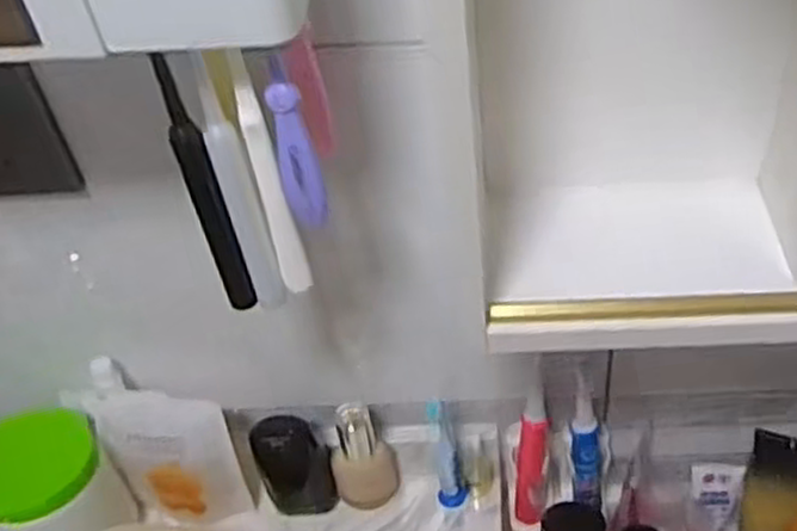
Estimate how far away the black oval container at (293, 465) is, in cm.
68.7
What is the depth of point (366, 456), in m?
0.68
